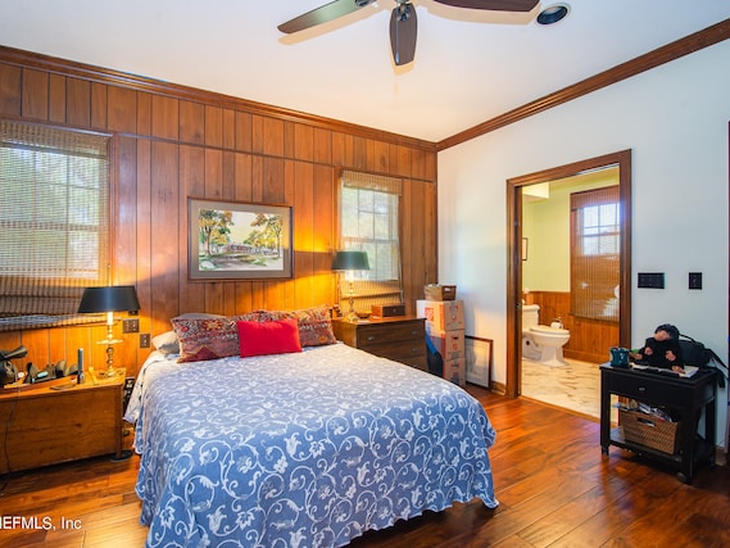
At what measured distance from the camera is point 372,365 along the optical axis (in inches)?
101

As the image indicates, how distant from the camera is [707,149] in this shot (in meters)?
2.68

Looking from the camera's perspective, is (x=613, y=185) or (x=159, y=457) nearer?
(x=159, y=457)

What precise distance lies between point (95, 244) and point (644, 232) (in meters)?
4.13

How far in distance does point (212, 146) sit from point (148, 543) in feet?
9.77

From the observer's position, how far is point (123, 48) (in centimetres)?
265

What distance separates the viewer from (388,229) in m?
4.40

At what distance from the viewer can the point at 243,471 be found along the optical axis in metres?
1.44

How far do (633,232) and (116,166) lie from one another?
4016mm

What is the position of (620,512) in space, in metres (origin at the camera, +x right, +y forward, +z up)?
(1.33, 2.08, -1.24)

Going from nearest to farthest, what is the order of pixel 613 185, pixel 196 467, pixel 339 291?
1. pixel 196 467
2. pixel 339 291
3. pixel 613 185

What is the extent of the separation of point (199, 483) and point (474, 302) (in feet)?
11.7

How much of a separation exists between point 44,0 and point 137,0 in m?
0.54

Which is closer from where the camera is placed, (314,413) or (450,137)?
(314,413)

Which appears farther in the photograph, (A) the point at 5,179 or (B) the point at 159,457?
(A) the point at 5,179

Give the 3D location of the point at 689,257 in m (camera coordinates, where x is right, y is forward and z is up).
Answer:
(2.22, 2.76, 0.11)

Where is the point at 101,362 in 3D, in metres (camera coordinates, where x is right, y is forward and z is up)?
(-2.04, 2.94, -0.68)

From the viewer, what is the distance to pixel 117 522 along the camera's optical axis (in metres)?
1.92

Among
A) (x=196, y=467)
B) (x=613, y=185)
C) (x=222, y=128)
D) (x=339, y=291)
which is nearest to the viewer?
(x=196, y=467)

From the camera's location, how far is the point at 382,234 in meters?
4.36

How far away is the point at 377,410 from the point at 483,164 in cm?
329

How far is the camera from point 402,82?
10.8ft

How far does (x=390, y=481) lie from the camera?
5.88ft
